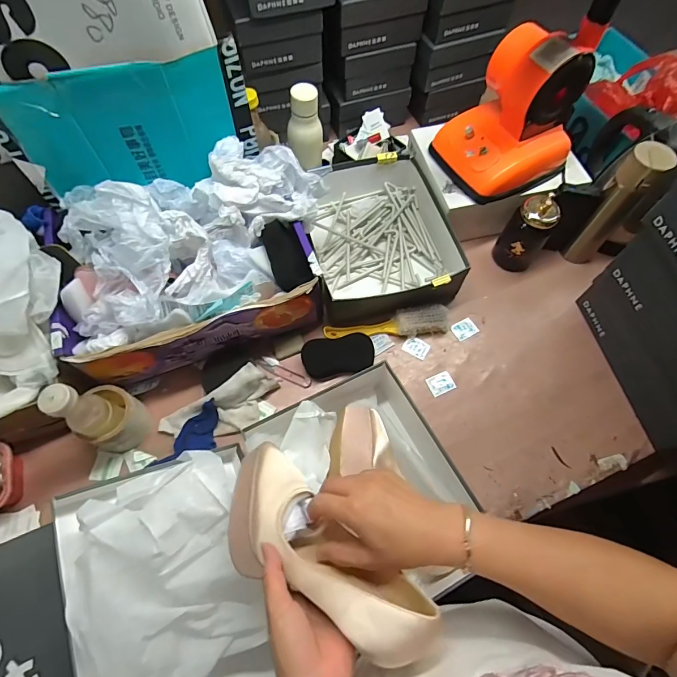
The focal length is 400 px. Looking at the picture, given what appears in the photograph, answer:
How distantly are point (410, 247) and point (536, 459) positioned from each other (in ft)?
1.465

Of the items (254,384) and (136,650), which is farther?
(254,384)

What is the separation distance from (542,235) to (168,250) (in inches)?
25.10

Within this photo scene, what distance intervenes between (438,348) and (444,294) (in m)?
0.100

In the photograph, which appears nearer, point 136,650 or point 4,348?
point 136,650

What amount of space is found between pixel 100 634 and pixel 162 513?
4.93 inches

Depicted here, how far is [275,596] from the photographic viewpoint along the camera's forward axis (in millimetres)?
347

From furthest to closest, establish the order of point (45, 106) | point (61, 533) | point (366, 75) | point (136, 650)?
point (366, 75), point (45, 106), point (61, 533), point (136, 650)

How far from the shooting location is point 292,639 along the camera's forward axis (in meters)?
0.326

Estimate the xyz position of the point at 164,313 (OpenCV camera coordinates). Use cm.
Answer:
(-25.9, -3.7, 59.2)

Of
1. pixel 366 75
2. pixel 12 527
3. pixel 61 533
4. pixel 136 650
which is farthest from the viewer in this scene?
pixel 366 75

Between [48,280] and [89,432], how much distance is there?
22.6cm

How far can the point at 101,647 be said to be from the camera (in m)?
0.400

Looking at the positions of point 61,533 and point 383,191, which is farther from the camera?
point 383,191

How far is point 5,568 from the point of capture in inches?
18.66

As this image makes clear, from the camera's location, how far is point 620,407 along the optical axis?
2.235 ft

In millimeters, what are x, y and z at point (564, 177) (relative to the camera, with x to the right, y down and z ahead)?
(428, -306, 755)

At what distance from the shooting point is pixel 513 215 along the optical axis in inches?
28.66

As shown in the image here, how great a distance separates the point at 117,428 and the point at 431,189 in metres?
0.684

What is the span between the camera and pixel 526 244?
72.5cm

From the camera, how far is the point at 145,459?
64.1 cm

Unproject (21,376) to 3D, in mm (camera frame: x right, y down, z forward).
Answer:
(-470, 56, 590)

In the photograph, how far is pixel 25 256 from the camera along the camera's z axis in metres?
0.538
